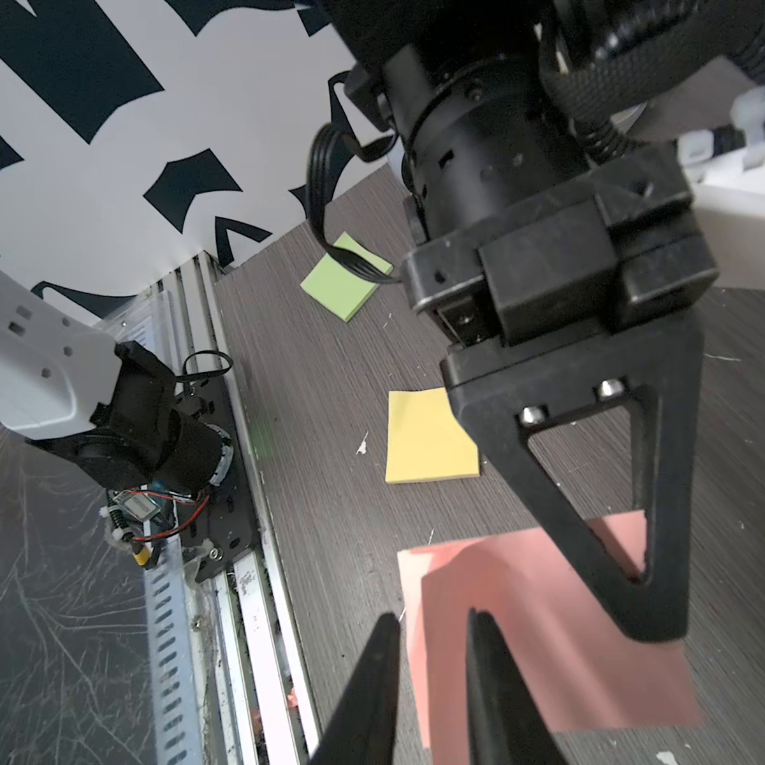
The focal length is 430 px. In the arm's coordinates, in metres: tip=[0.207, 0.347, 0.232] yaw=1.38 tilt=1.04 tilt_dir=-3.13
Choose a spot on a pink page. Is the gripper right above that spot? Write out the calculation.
Pink page: at (601, 681)
Where the gripper would land: (551, 652)
Offset right in the picture ≈ 0.031 m
Offset up in the picture ≈ -0.009 m
Picture right, in the arm's axes = (cos(yaw), sin(yaw)) = (cos(1.38), sin(1.38)) = (0.190, 0.982)
Picture up, in the arm's axes = (-sin(yaw), cos(yaw)) = (-0.982, 0.190)
Move = offset right · picture right + offset up · picture up = 0.031 · (0.190, 0.982) + (-0.009) · (-0.982, 0.190) = (0.015, 0.029) m
Goal = tip + move = (0.207, 0.347) + (0.015, 0.029) = (0.222, 0.376) m
Distance to move = √(0.015² + 0.029²) = 0.033 m
Lined up (within 0.02 m)? 0.033 ≥ 0.02, so no
